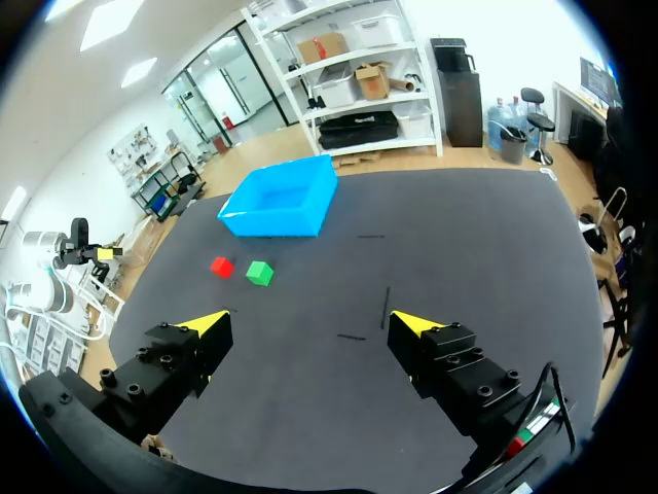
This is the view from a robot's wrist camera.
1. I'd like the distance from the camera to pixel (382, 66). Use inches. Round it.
46 inches
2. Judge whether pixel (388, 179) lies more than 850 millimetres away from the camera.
no
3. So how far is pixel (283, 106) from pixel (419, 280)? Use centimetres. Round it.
380 centimetres
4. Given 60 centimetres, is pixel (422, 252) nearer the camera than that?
yes
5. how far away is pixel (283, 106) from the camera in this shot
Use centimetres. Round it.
319 centimetres
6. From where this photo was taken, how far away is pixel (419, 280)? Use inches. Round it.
10 inches
